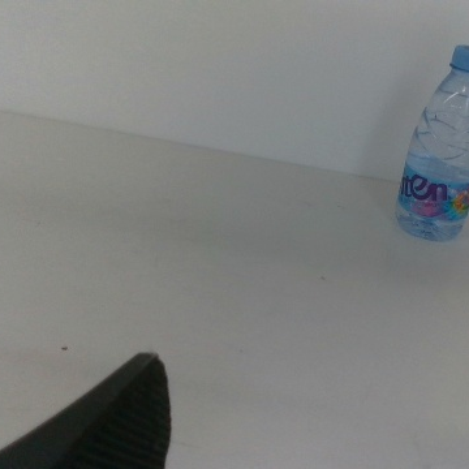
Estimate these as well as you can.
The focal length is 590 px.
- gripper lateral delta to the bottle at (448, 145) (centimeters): right 10
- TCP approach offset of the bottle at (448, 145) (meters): 0.39
